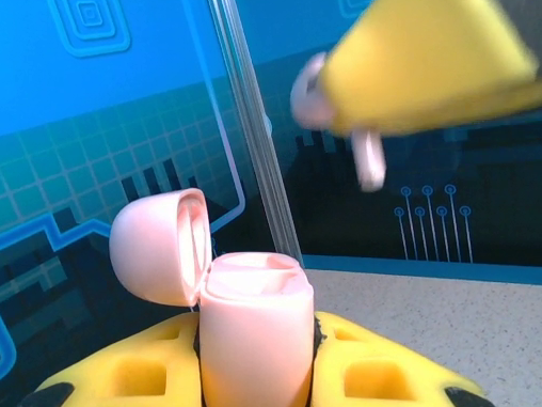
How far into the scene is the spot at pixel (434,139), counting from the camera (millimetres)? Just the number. 680
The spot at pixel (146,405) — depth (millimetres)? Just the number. 62
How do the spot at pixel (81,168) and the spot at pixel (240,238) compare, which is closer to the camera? spot at pixel (81,168)
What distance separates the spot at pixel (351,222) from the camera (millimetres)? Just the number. 830
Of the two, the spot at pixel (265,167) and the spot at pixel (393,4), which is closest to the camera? spot at pixel (393,4)
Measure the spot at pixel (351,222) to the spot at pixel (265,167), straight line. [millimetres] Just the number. 206
